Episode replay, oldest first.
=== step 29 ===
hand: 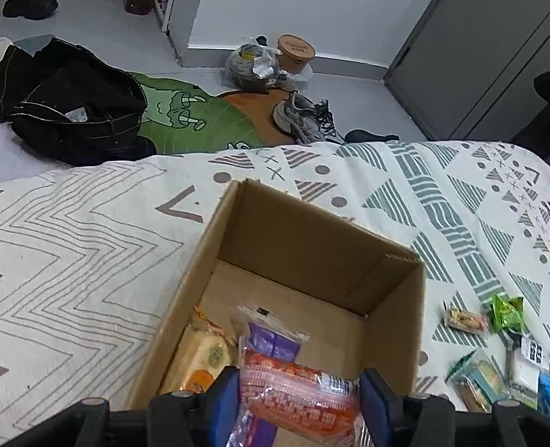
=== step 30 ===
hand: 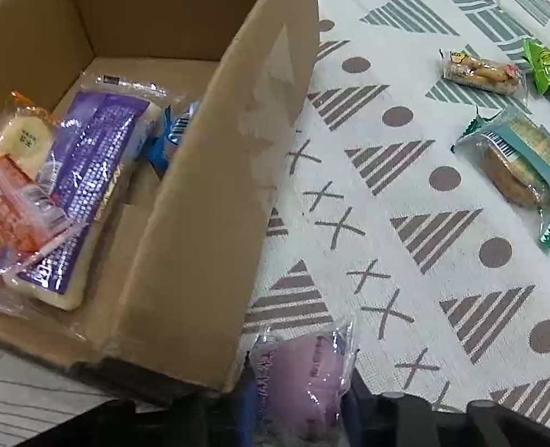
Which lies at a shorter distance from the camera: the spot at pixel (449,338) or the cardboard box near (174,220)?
Pretty sure it's the cardboard box near (174,220).
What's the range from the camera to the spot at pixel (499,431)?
Depth: 71 mm.
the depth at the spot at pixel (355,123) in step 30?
About 222 mm.
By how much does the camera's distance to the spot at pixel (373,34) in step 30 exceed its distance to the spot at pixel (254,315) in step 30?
I'd say 91 mm.
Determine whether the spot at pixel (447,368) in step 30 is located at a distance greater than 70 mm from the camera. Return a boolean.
true
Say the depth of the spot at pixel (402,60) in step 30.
It's roughly 250 mm from the lens.
